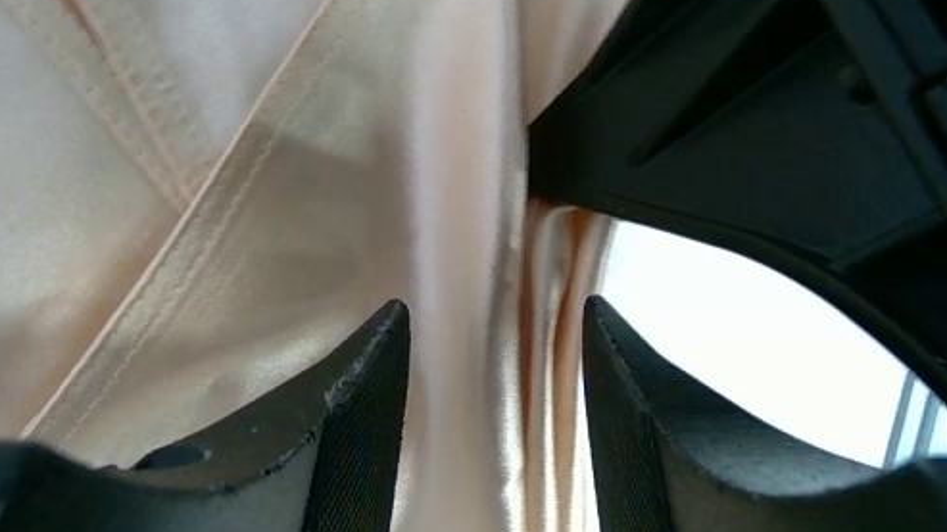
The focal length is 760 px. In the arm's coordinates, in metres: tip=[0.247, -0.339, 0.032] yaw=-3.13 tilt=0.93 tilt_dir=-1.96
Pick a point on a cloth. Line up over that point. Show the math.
Cloth: pixel (227, 25)
Where the gripper would land: (458, 304)
Gap right in the image ≈ -0.045 m
Gap up in the image ≈ 0.057 m
Image right, in the arm's axes = (cos(yaw), sin(yaw)) = (cos(-3.13), sin(-3.13)) = (-1.000, -0.012)
Image up, in the arm's axes = (-sin(yaw), cos(yaw)) = (0.012, -1.000)
Move = gap right * image right + gap up * image up = -0.045 * (-1.000, -0.012) + 0.057 * (0.012, -1.000) = (0.046, -0.056) m
Goal = tip + move = (0.247, -0.339) + (0.046, -0.056) = (0.293, -0.395) m
Distance to move = sqrt(0.046^2 + (-0.056)^2) = 0.072 m
Lined up to begin with (within 0.02 m)? 0.072 >= 0.02, so no
